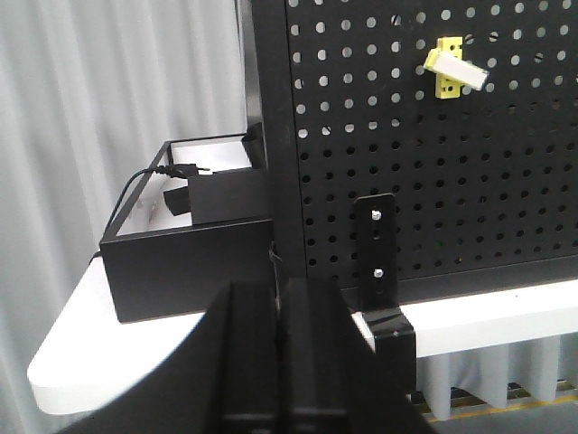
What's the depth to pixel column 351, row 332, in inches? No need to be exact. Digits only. 3
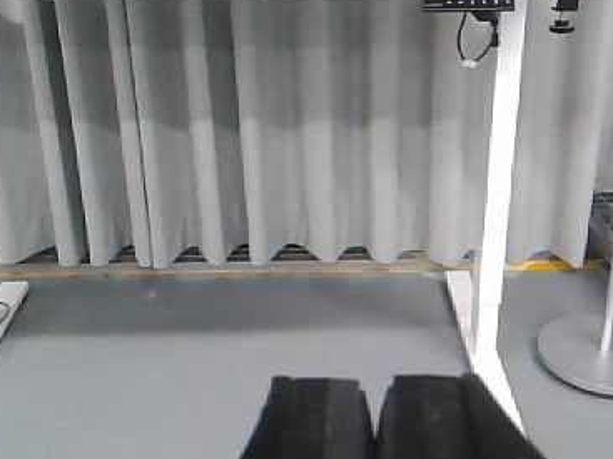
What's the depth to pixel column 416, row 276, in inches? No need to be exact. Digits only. 83
